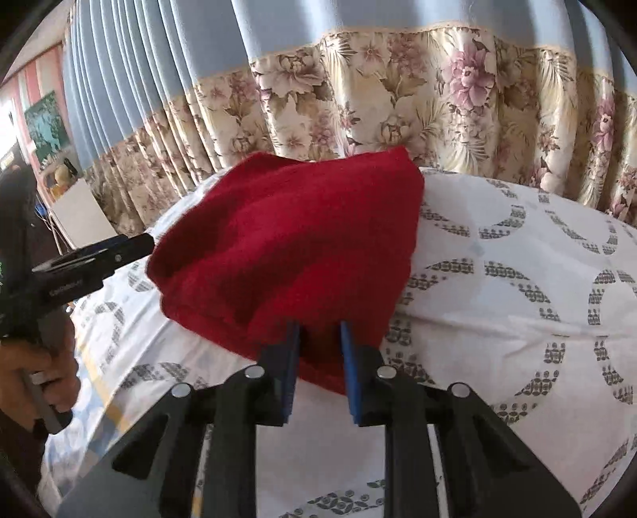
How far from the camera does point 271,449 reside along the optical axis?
0.398 feet

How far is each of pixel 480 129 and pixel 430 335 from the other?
1.218ft

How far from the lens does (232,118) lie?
1.933 feet

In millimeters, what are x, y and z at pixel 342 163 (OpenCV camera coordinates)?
(24, -100, 237)

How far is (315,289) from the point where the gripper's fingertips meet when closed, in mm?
22

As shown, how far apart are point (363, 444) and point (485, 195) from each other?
0.31 metres

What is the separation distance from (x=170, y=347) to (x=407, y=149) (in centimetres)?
56.1

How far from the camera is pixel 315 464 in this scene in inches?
4.38

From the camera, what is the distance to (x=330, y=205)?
0.16 metres

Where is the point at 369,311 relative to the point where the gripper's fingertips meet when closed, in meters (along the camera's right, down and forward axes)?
(0.026, -0.009, 0.001)

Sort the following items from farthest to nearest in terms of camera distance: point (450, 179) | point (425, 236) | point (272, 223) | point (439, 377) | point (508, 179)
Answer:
point (508, 179) > point (450, 179) > point (425, 236) > point (272, 223) > point (439, 377)

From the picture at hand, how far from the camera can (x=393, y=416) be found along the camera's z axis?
0.06 meters

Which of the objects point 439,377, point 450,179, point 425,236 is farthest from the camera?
point 450,179

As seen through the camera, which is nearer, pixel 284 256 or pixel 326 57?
pixel 284 256

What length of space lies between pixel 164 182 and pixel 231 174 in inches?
42.98

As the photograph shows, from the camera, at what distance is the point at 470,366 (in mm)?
131

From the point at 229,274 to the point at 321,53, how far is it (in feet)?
1.89

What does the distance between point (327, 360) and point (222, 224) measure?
5.71 inches

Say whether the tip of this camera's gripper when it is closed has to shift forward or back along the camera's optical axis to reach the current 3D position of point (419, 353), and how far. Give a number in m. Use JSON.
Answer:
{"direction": "forward", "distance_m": 0.020}

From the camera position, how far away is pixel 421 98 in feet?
1.28

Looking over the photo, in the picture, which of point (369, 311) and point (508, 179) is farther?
point (508, 179)

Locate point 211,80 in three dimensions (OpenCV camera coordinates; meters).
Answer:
(-0.295, -0.496, 0.486)

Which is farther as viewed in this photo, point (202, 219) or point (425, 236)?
point (425, 236)

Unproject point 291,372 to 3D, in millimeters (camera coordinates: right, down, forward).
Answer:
(-10, 39, 80)

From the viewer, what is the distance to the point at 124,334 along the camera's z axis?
21.7 cm

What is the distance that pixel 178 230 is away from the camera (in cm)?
19.2

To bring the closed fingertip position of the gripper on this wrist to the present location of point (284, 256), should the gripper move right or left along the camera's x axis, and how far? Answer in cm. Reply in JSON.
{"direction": "left", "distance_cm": 2.2}
